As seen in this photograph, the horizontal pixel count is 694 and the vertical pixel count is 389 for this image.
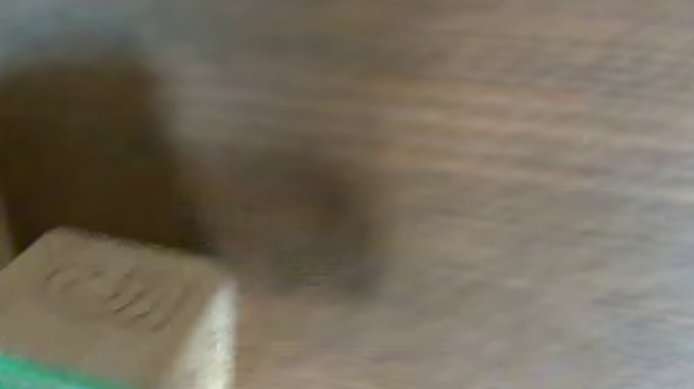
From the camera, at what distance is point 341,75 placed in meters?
0.105

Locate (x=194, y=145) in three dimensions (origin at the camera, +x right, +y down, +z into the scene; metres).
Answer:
(-0.021, -0.007, 0.113)

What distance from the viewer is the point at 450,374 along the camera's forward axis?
0.394ft

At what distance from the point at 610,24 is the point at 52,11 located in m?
0.071

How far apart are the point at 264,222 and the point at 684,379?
58 mm

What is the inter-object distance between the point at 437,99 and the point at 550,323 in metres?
0.034

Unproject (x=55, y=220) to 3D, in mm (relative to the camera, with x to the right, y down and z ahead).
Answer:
(-44, 4, 124)

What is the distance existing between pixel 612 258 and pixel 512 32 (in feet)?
0.103

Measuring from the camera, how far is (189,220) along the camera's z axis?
0.389 feet

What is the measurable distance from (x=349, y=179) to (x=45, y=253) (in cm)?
4.6

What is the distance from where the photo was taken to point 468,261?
112 millimetres

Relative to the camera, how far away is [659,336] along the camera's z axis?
0.111 metres

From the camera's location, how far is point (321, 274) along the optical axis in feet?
0.386

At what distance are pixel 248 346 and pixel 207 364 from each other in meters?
0.011

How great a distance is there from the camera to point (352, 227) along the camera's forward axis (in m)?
0.113

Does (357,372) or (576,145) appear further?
(357,372)

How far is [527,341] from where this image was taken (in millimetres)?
115

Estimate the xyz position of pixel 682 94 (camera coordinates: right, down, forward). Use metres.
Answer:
(0.037, -0.011, 0.098)

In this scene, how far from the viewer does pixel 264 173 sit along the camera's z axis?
0.369ft
